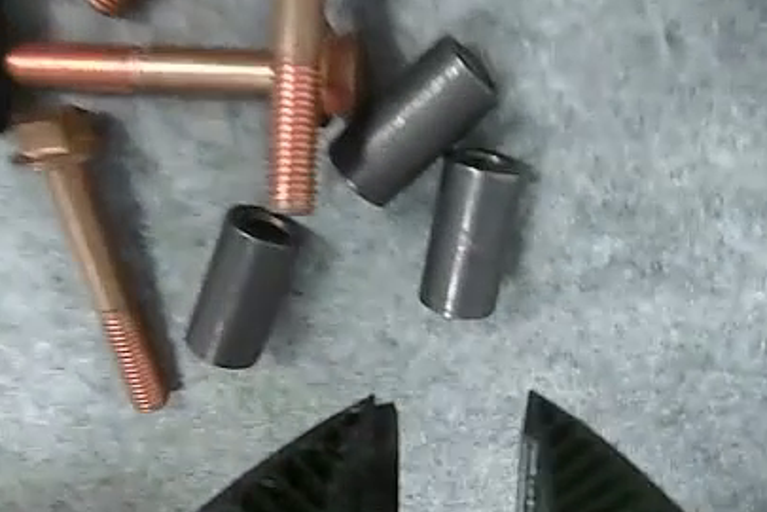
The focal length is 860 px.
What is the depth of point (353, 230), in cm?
19.0
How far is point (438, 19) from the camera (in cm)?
17.0
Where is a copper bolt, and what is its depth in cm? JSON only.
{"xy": [55, 141], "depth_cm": 17.7}
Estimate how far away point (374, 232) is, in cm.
19.0
